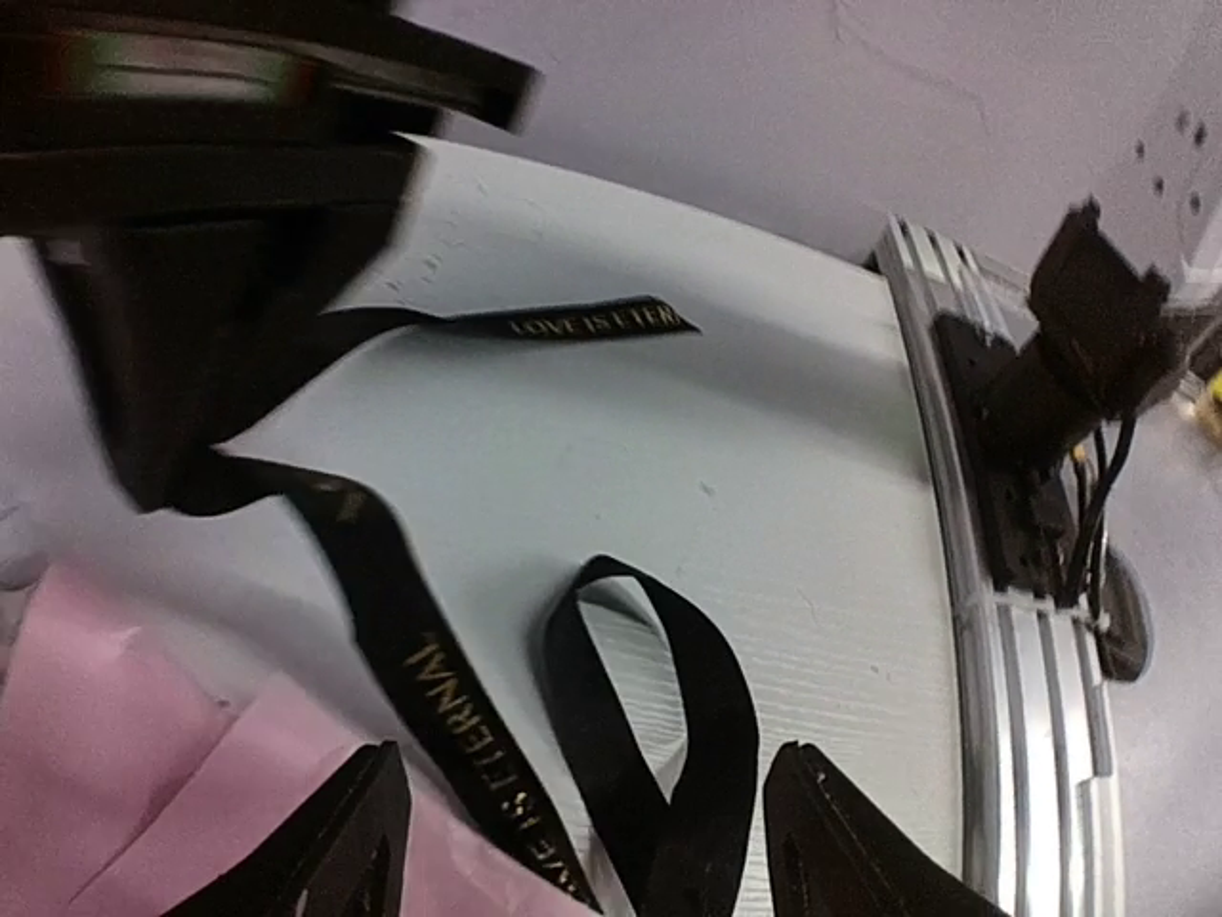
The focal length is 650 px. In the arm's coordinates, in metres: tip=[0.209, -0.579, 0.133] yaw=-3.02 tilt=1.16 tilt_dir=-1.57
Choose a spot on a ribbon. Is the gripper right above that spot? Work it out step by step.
Ribbon: pixel (650, 746)
Going straight down, the gripper lands at: (510, 835)
Error right in the image ~ 0.048 m
Error up in the image ~ 0.034 m
Image right, in the arm's axes = (cos(yaw), sin(yaw)) = (cos(-3.02), sin(-3.02)) = (-0.993, -0.121)
Image up, in the arm's axes = (-sin(yaw), cos(yaw)) = (0.121, -0.993)
Move = error right * image right + error up * image up = 0.048 * (-0.993, -0.121) + 0.034 * (0.121, -0.993) = (-0.044, -0.040) m
Goal = tip + move = (0.209, -0.579) + (-0.044, -0.040) = (0.165, -0.619) m
Distance to move = sqrt((-0.044)**2 + (-0.040)**2) = 0.059 m
Lined up (within 0.02 m)? 0.059 >= 0.02, so no
